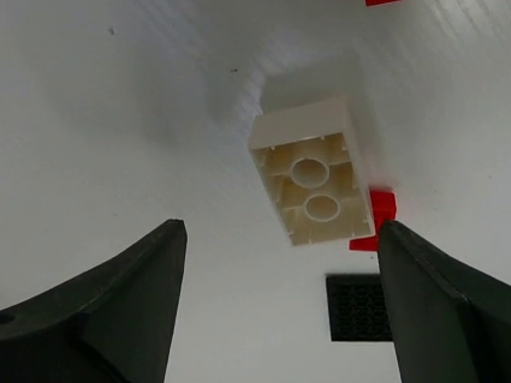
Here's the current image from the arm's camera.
Query: If the white lego brick @ 302,147 and the smaller red lego @ 382,198 swapped places, would the white lego brick @ 302,147 end up farther left in the picture?
Result: no
Query: With zero at the image's left edge, would a horizontal ruler reading at the white lego brick @ 302,147 exceed one at the smaller red lego @ 382,198?
Result: no
